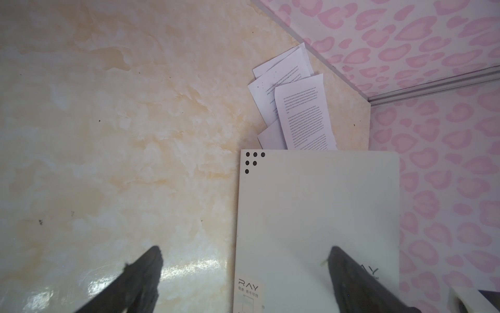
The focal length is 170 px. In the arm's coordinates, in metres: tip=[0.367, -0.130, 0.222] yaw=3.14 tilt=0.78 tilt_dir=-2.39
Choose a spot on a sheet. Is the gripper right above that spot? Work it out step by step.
Sheet: at (301, 98)
Going straight down, the gripper lands at: (160, 197)
Error right in the picture ~ 0.334 m
Error up in the picture ~ 0.205 m
Picture right, in the arm's axes = (cos(yaw), sin(yaw)) = (cos(3.14), sin(3.14)) = (-1.000, 0.002)
Picture up, in the arm's axes = (-sin(yaw), cos(yaw)) = (-0.002, -1.000)
Move = error right * picture right + error up * picture up = 0.334 * (-1.000, 0.002) + 0.205 * (-0.002, -1.000) = (-0.334, -0.204) m
New position = tip + move = (0.367, -0.130) + (-0.334, -0.204) = (0.033, -0.334) m
Length of the move = sqrt((-0.334)**2 + (-0.204)**2) = 0.391 m
Lined up (within 0.02 m)? 0.391 >= 0.02, so no
